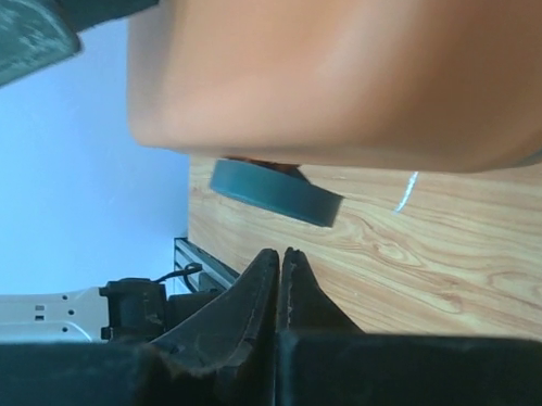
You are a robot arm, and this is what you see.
The estimated depth of the spot at <131, 335> from the camera is 509 millimetres.
The spot at <158, 270> is at a depth of 877 millimetres.
When the spot at <282, 230> and the spot at <419, 218> are compared by distance to the camera, the closer is the spot at <419, 218>.
The spot at <260, 281> lies at roughly 111 millimetres from the camera.
The depth of the spot at <395, 160> is 65 millimetres.
The photo places the spot at <362, 319> at a depth of 314 millimetres.
